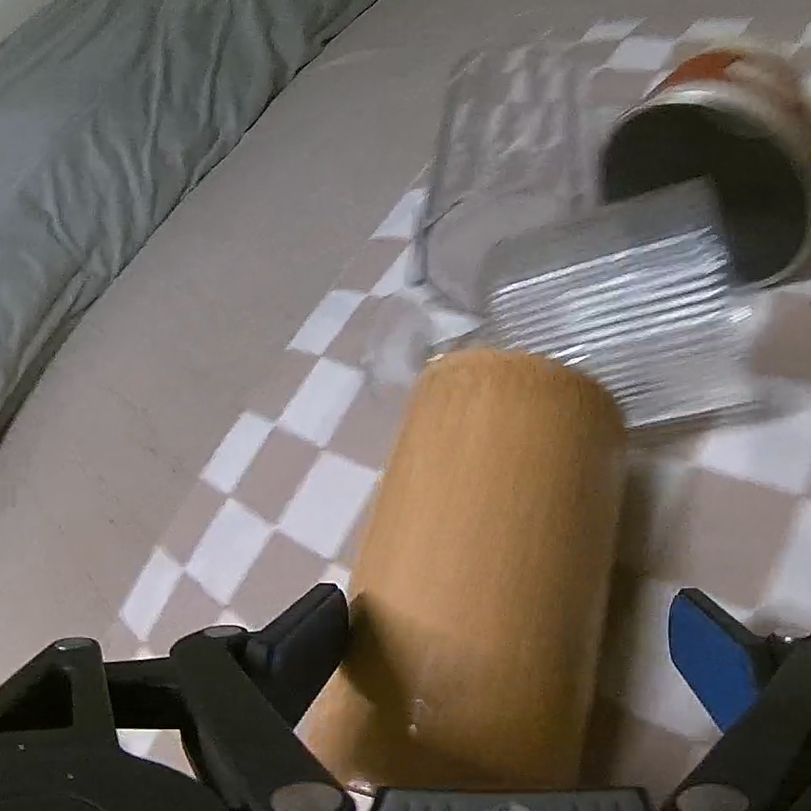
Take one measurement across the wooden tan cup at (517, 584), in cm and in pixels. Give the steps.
Physical span ≈ 6.0 cm
Edges: (359, 552), (606, 603)
Span in the image = √((606 − 359)² + (603 − 552)²) = 252 px
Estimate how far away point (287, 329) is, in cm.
50.6
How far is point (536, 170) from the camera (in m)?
0.240
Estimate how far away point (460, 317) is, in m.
0.238
